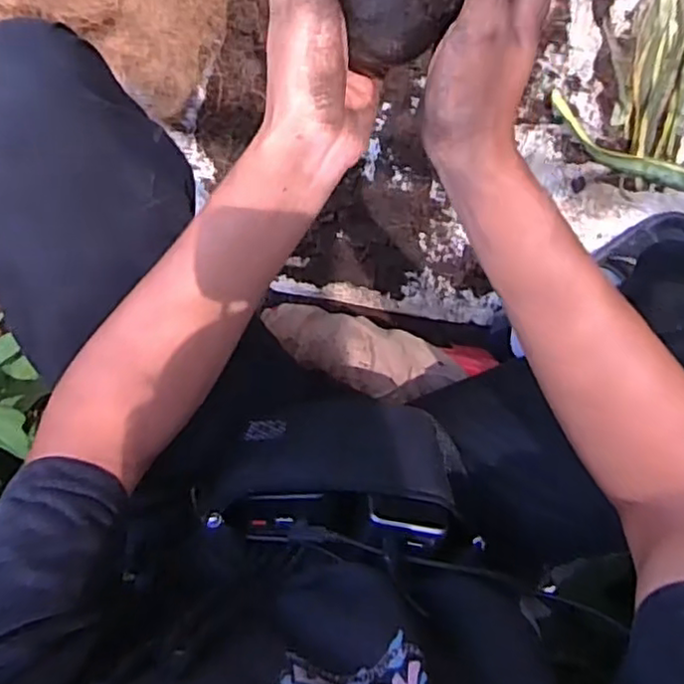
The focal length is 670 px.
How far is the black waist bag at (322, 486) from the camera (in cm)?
49.5
